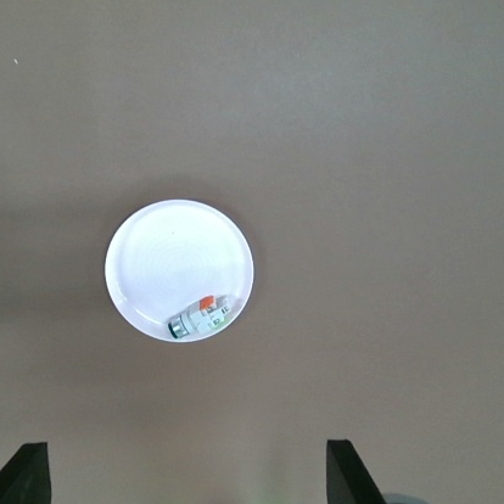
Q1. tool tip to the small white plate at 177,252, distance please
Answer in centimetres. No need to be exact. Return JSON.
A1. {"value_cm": 44}

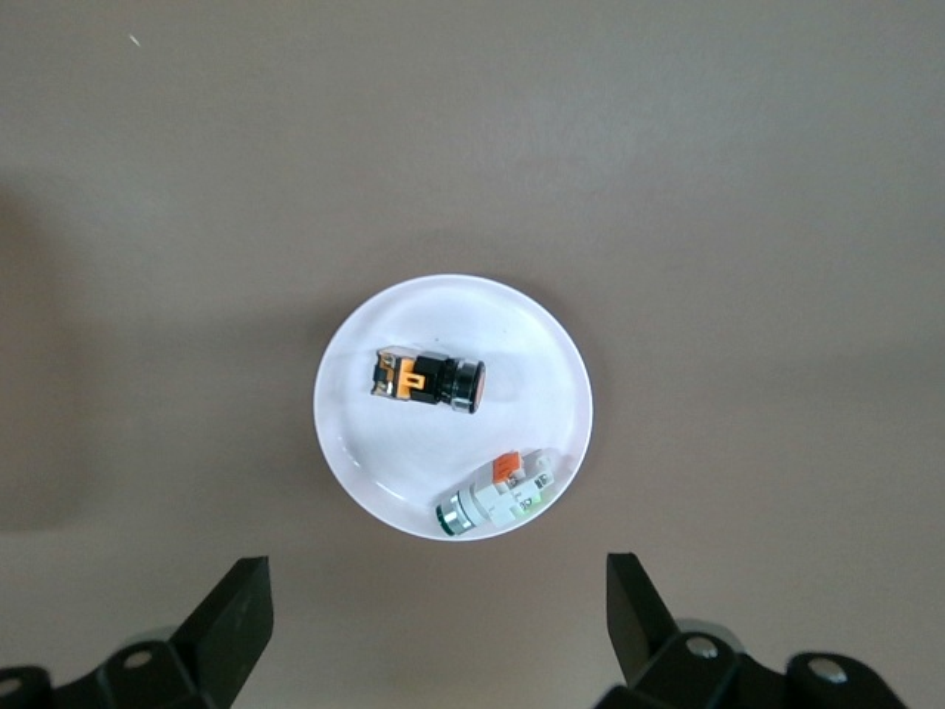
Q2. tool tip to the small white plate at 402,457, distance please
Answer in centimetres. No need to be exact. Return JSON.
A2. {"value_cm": 24}

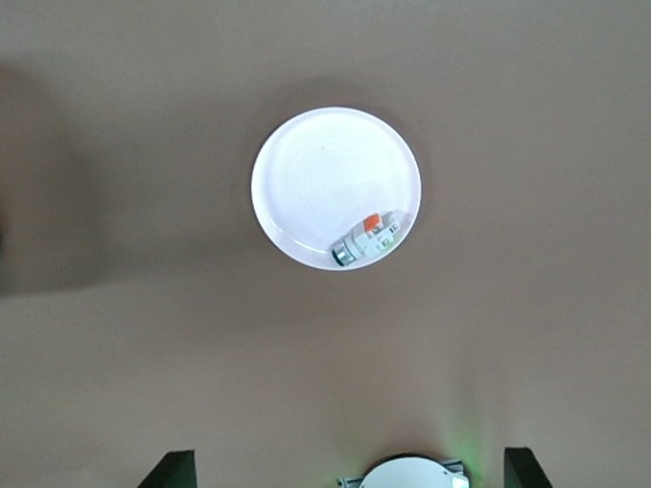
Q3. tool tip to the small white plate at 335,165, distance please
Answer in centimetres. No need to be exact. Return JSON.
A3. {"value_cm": 44}

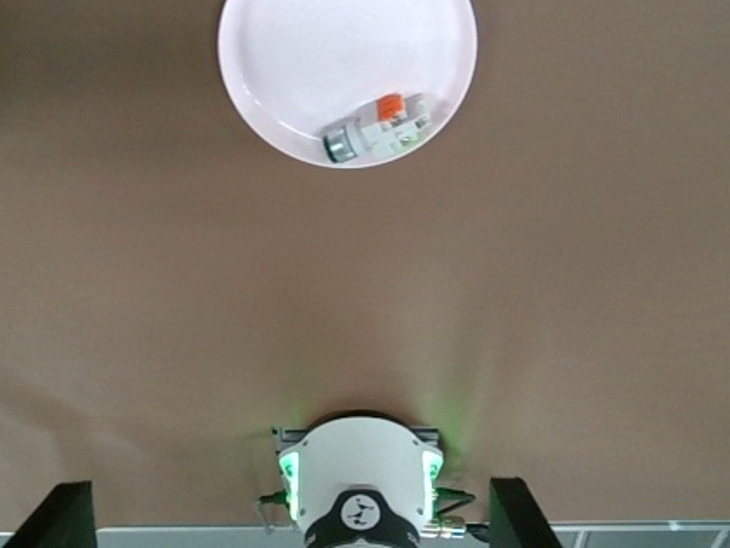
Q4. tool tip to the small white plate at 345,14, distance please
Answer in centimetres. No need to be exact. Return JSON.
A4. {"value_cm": 39}

